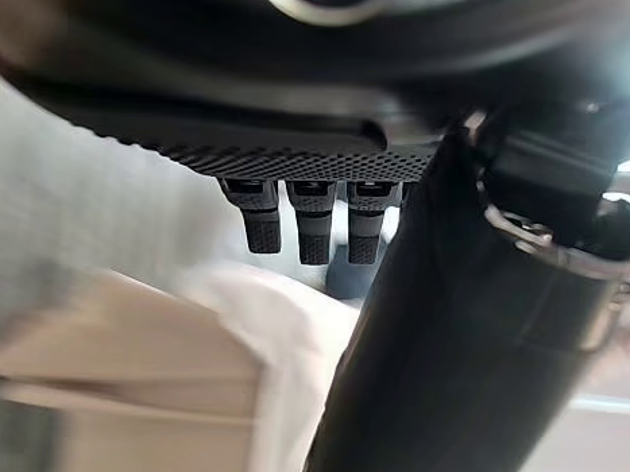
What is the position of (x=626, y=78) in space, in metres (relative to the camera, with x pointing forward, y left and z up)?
(0.052, -0.041, 0.021)

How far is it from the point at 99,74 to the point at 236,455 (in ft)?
1.633

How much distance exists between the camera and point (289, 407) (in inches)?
17.44

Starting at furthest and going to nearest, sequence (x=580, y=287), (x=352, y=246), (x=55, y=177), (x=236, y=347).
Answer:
(x=55, y=177) > (x=236, y=347) > (x=352, y=246) > (x=580, y=287)

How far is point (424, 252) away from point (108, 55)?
0.051 metres

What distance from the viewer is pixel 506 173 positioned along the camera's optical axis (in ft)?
0.194

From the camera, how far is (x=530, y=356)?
0.184 ft

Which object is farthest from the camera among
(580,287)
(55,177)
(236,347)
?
(55,177)

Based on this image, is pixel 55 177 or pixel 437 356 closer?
pixel 437 356

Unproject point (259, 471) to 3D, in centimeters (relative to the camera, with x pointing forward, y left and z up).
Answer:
(45.3, 6.2, -26.6)

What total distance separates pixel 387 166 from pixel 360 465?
0.185ft

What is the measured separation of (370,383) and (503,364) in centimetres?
2.1

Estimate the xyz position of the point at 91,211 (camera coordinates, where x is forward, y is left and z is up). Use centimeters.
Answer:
(76.4, 39.6, 4.3)

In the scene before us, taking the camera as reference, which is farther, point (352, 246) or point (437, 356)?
point (352, 246)

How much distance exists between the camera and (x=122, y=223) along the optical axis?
82.4 cm

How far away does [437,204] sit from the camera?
0.061 m

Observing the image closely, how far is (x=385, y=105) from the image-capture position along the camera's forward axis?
0.061 meters

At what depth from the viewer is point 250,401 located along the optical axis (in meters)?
0.472

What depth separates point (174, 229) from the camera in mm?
950

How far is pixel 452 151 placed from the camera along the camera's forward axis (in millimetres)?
61

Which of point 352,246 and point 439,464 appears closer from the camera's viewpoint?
point 439,464
